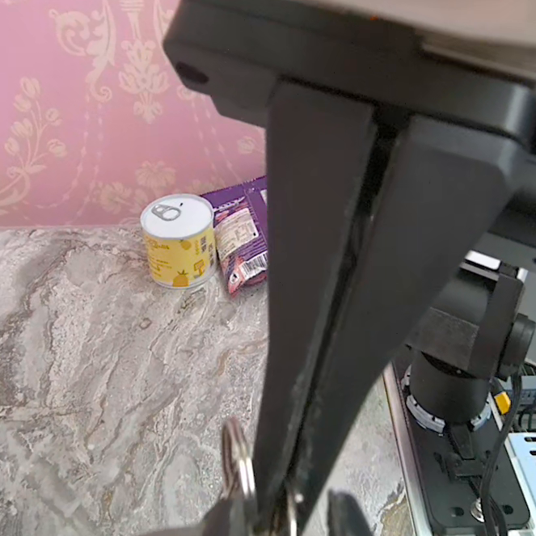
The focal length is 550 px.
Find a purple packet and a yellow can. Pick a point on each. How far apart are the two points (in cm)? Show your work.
Purple packet: pixel (238, 233), depth ≈ 60.1 cm
Yellow can: pixel (178, 243), depth ≈ 54.8 cm
Offset across the image ≈ 5.6 cm
Depth offset = 60.1 - 54.8 = 5.3 cm
Distance = √(offset across the image² + depth offset²) = √(5.6² + 5.3²) = 7.7 cm
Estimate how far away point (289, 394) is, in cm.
10.1
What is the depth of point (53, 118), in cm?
65.8
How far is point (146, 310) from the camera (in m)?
0.550
